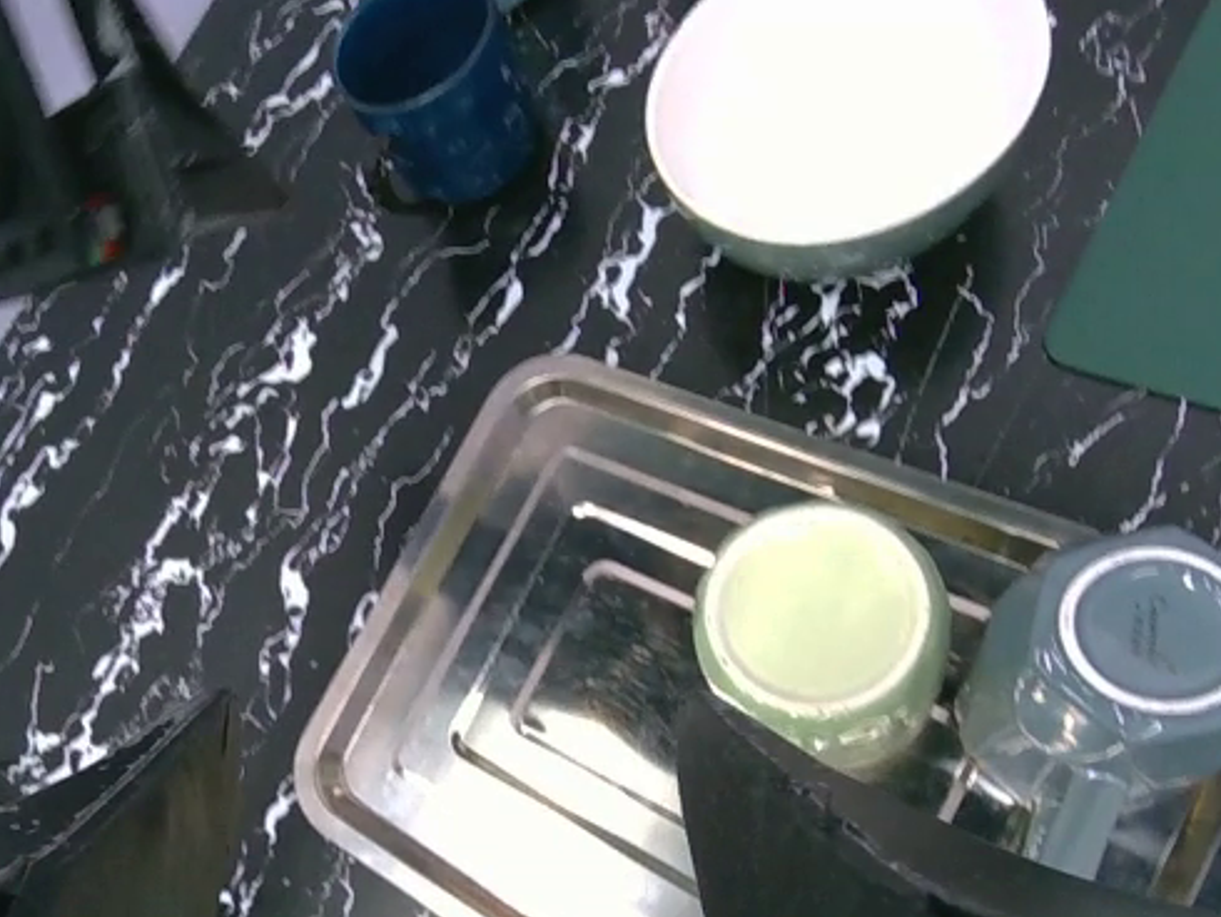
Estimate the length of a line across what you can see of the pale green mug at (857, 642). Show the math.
Real size: about 8.4 cm
Opposite edges: (718, 554), (939, 694)
Apparent size = sqrt((939 - 718)^2 + (694 - 554)^2) = 262 px
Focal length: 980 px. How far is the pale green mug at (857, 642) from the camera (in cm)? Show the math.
Distance = focal length * real size / apparent size = 980 * 8.4 / 262 = 31.4 cm
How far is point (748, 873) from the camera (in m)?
0.110
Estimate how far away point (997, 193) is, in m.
0.430
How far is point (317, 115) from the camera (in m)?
0.607
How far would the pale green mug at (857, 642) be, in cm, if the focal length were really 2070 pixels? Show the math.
Distance = focal length * real size / apparent size = 2070 * 8.4 / 262 = 66.4 cm
